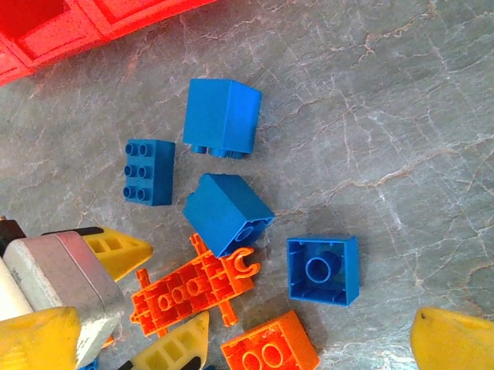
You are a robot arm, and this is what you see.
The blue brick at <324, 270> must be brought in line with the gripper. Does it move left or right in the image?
Left

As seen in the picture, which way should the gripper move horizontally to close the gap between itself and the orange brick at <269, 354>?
Right

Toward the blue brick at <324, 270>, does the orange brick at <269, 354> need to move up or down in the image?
Up

